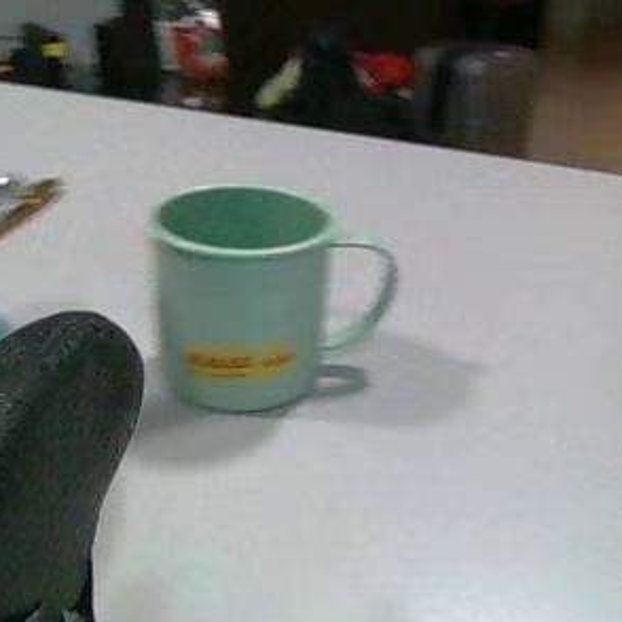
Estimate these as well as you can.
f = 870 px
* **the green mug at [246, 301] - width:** 110 mm
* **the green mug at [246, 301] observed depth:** 350 mm
